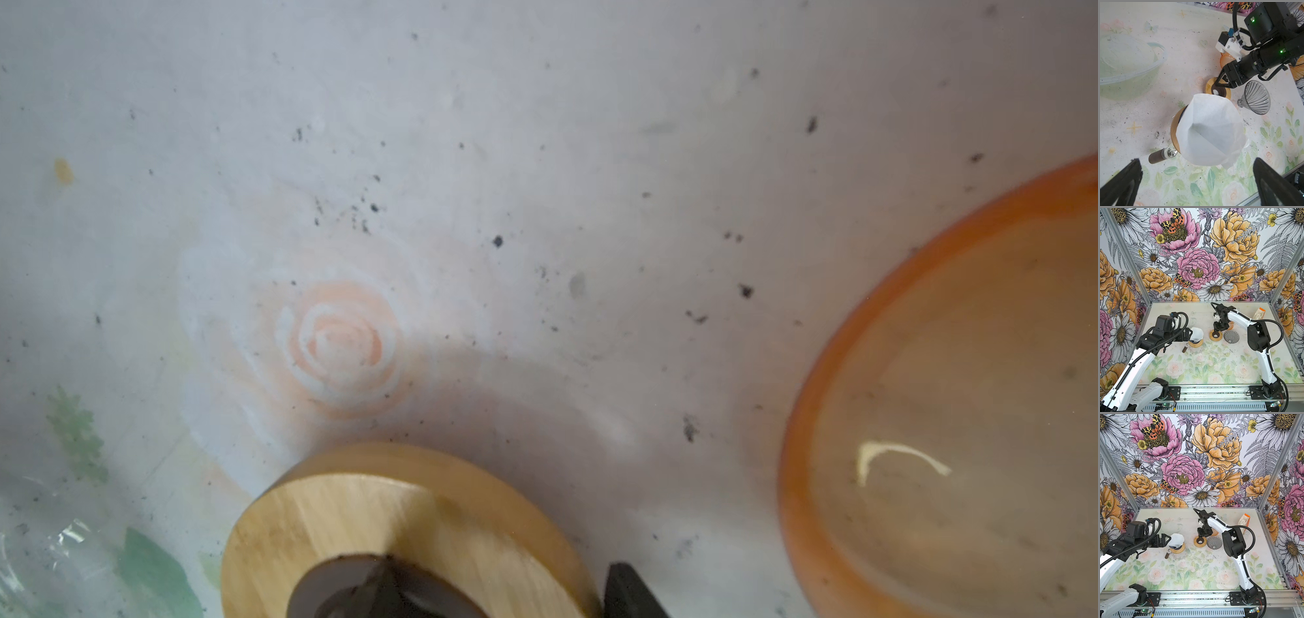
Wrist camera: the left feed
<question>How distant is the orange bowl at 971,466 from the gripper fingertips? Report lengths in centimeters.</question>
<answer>The gap is 9.9 cm.</answer>
